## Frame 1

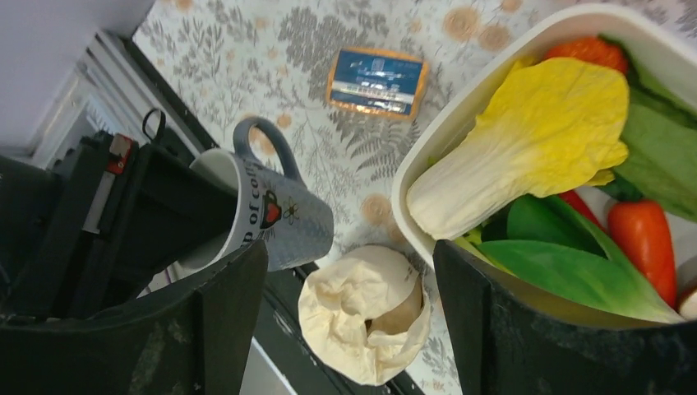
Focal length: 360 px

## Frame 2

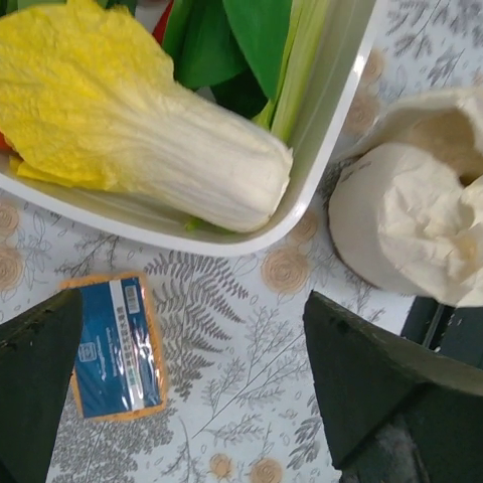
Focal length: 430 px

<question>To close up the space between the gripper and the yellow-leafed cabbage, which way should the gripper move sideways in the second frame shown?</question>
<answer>Left.</answer>
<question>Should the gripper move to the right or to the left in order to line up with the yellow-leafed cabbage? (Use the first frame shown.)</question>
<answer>Right.</answer>
